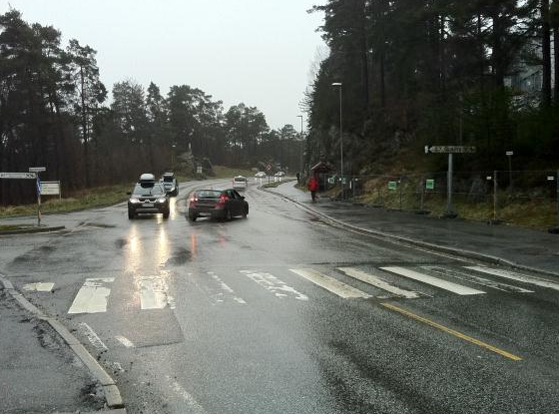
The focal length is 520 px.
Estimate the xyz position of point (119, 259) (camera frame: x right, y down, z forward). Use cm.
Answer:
(-396, 131, 1292)

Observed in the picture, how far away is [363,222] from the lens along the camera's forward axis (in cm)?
2237

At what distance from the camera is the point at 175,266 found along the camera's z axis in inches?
465

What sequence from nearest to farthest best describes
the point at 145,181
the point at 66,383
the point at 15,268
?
the point at 66,383 → the point at 15,268 → the point at 145,181

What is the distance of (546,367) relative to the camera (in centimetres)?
546

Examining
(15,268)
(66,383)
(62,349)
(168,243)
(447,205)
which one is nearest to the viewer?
(66,383)

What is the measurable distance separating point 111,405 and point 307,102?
71.5 metres

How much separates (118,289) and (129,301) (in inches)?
41.7

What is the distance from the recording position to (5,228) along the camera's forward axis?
64.9ft

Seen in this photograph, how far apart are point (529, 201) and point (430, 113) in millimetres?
11367

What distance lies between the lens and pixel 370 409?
175 inches

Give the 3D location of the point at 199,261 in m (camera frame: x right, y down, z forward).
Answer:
(-1.93, 1.32, 12.56)

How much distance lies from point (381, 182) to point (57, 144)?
1814 inches

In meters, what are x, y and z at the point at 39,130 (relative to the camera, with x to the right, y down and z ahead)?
(-26.76, -8.57, 58.04)

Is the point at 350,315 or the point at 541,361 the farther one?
the point at 350,315

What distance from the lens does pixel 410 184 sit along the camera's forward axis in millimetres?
31203

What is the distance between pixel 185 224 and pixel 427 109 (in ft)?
65.3

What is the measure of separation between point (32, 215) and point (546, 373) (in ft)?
90.9

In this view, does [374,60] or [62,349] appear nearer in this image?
[62,349]

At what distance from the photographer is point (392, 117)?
154ft

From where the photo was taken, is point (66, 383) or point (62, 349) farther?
point (62, 349)

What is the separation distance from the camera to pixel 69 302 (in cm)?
850

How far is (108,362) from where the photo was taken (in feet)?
18.5
